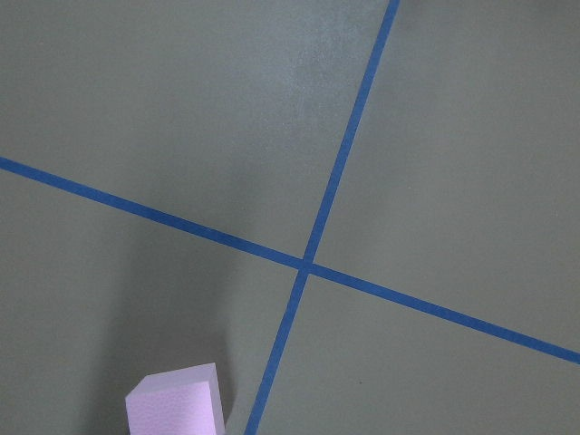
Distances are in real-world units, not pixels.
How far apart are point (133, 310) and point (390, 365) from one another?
239 mm

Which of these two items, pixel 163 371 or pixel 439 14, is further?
pixel 439 14

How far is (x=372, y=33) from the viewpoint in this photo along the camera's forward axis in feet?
1.38

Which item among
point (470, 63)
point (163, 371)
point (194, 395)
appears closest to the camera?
point (194, 395)

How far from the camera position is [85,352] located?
365 millimetres

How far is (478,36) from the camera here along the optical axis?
1.411ft

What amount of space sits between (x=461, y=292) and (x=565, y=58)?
0.892ft

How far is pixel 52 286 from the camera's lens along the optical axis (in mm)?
367

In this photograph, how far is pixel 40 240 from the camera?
37.0 cm

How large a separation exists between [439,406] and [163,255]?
29.1 cm

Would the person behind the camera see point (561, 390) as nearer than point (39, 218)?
No

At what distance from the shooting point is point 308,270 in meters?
0.39

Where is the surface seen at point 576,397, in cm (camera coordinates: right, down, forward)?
(27.8, 17.6, 40.2)

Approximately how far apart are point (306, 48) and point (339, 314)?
0.849ft

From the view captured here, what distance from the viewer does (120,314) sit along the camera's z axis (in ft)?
1.22

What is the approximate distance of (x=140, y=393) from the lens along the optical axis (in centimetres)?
30.9

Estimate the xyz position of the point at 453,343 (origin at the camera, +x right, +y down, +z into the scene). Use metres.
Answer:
(0.155, 0.121, 0.396)

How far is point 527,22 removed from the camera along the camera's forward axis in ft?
1.43

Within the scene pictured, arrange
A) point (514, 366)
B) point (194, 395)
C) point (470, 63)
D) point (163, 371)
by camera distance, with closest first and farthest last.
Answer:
point (194, 395)
point (163, 371)
point (514, 366)
point (470, 63)

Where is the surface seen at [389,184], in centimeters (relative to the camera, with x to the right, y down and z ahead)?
(9.6, -3.1, 40.5)

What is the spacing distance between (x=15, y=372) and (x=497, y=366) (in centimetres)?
43.6

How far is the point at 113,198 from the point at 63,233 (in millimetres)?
52

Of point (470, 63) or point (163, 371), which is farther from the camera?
point (470, 63)
